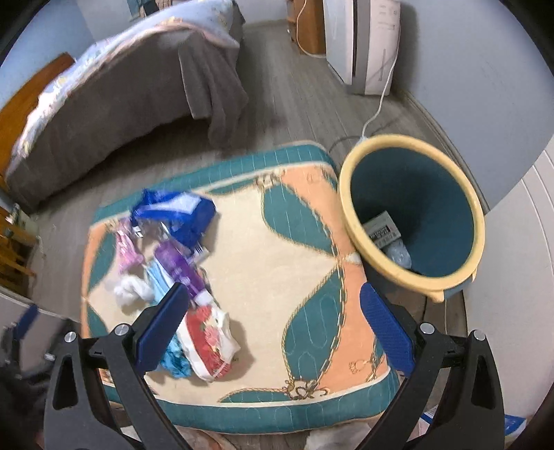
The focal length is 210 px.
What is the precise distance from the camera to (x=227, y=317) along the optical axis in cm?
22.4

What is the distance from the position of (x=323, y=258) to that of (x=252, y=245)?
0.10m

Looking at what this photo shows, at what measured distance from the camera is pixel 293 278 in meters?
0.26

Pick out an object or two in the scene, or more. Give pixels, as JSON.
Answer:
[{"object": "white cable", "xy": [377, 107]}, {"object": "white wall panel", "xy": [519, 277]}]

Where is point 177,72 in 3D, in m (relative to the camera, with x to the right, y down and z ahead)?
(-0.297, -0.475, 0.480)

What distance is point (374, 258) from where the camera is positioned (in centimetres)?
22.3

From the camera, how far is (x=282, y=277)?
26.3 cm

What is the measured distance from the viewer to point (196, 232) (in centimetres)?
28.1

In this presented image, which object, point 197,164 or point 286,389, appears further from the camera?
point 197,164

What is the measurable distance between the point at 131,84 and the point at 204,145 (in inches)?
15.33

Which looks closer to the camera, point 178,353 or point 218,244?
point 178,353

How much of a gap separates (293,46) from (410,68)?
3.542 feet

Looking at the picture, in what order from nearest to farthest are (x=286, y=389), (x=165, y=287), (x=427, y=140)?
1. (x=286, y=389)
2. (x=165, y=287)
3. (x=427, y=140)

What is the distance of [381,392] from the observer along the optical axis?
0.569 ft

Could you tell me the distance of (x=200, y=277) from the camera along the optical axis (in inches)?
10.64

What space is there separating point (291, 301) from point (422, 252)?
34.4 cm

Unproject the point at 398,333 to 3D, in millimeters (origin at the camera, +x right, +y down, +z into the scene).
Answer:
(49, 42, 66)

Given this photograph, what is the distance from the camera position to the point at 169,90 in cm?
53.1
